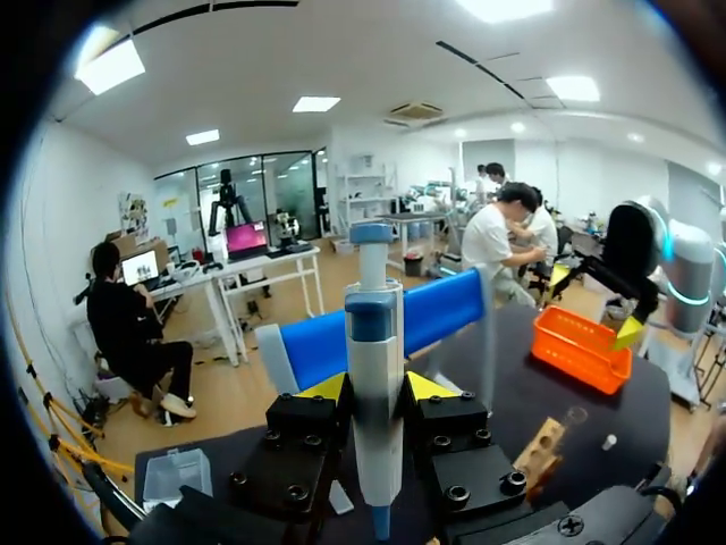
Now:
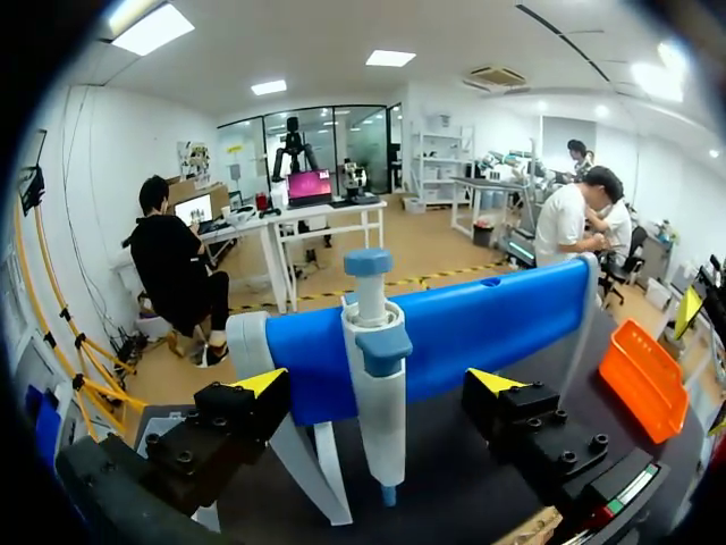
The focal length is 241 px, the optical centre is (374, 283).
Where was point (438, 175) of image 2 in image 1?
[364, 215]
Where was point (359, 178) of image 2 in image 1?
[291, 228]
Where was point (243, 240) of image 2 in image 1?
[187, 296]
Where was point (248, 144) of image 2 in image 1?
[183, 197]
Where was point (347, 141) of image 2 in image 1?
[276, 189]
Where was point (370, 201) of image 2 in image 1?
[304, 248]
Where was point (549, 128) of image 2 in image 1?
[469, 153]
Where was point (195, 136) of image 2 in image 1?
[134, 188]
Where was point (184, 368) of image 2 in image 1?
[151, 428]
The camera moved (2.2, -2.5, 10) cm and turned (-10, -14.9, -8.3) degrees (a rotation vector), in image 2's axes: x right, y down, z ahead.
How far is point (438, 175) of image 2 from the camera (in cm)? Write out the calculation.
In image 1: (364, 215)
Lens distortion: too large to triangulate
Depth by eye ≈ 411.5 cm
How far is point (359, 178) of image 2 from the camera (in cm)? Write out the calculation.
In image 1: (291, 228)
Lens distortion: too large to triangulate
Depth by eye ≈ 157.8 cm
